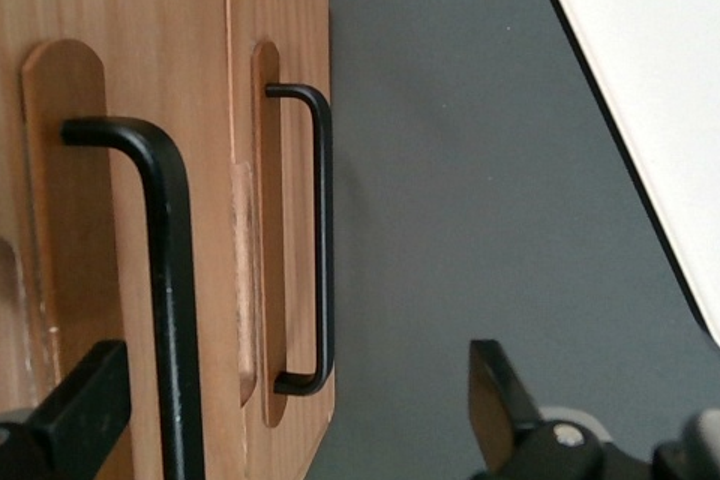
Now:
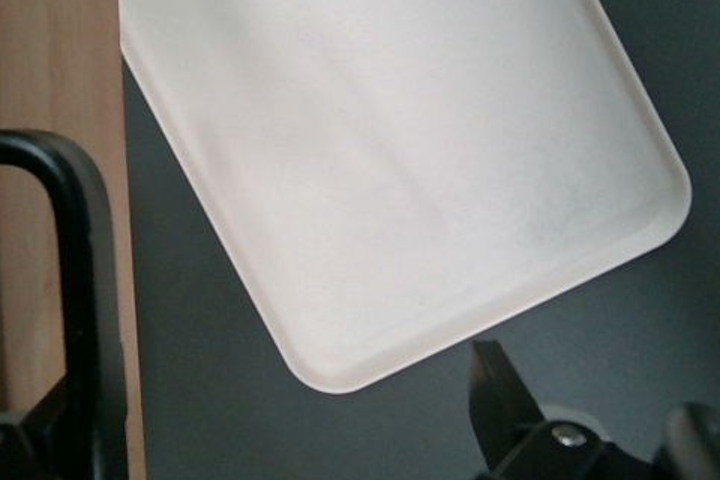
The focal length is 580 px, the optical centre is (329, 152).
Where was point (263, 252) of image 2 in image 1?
[689, 223]
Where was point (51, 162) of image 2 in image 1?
moved
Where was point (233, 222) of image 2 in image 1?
[659, 191]
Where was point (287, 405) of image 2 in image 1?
[691, 373]
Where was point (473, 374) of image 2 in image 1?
on the gripper
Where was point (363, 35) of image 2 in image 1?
out of view
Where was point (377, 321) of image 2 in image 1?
out of view
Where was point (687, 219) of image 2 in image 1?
out of view
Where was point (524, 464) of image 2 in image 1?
on the gripper
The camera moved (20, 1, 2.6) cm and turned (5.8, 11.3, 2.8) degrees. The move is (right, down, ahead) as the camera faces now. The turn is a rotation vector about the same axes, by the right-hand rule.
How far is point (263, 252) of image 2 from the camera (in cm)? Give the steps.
In image 1: (689, 223)
Lens distortion: small
Corrected for the turn = (689, 223) rotated by (-5.8, -11.3, -2.8) degrees = (554, 260)
Disparity in x = 554 - 263 = 291 px
Pixels from centre = 554 - 329 = 225 px
Depth = (focal length * move right - pixels from centre * move ahead) / disparity = (580 * 20 - 225 * 2.6) / 291 = (11600 - 585) / 291 = 11015 / 291 = 37.9 cm
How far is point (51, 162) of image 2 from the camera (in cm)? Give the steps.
In image 1: it moved, so can't triangulate
Depth by eye ~ 11.4 cm
